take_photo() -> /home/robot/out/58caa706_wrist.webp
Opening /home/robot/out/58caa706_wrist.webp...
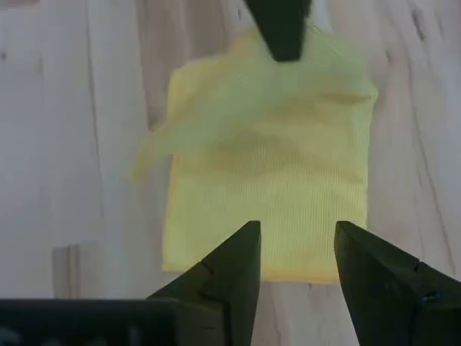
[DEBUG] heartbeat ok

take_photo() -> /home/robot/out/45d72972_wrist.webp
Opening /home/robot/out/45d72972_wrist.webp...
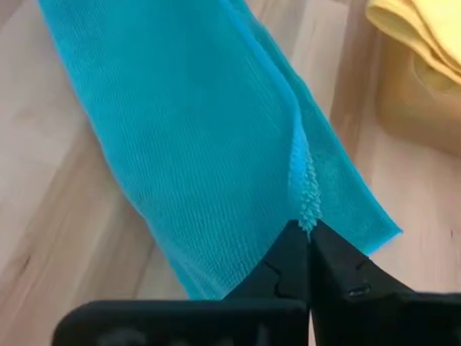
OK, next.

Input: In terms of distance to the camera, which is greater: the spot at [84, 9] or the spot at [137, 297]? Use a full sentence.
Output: Of the spot at [84, 9] and the spot at [137, 297], the more remote from the camera is the spot at [84, 9].
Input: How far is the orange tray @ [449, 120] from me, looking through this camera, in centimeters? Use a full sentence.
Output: The orange tray @ [449, 120] appears at a camera distance of 23.0 cm.
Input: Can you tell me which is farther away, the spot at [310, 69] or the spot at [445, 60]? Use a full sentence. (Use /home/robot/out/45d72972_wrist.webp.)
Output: For the spot at [310, 69] versus the spot at [445, 60], the deeper object is the spot at [310, 69].
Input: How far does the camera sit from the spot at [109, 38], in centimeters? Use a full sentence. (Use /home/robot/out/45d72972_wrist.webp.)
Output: The z-distance from the camera to the spot at [109, 38] is 25.4 cm.
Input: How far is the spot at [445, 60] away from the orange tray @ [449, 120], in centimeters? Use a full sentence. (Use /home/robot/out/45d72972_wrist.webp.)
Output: As the crow flies, the spot at [445, 60] to the orange tray @ [449, 120] is 4.6 cm.
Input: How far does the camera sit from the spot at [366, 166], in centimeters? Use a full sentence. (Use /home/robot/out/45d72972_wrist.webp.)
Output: Measured from the camera, the spot at [366, 166] is 25.2 cm away.
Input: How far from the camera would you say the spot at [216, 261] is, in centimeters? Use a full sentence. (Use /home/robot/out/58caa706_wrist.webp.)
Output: From the lens, the spot at [216, 261] is about 7.5 cm away.
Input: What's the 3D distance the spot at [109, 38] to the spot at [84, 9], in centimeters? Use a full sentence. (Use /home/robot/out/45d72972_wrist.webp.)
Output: The segment joining the spot at [109, 38] and the spot at [84, 9] has a length of 3.6 cm.
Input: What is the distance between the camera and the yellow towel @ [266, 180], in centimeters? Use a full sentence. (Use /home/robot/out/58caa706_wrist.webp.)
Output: From where the picture was taken, the yellow towel @ [266, 180] is about 27.6 cm away.
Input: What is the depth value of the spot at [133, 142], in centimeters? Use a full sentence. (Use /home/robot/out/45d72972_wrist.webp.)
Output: Along the camera's viewing axis, the spot at [133, 142] is 22.4 cm out.
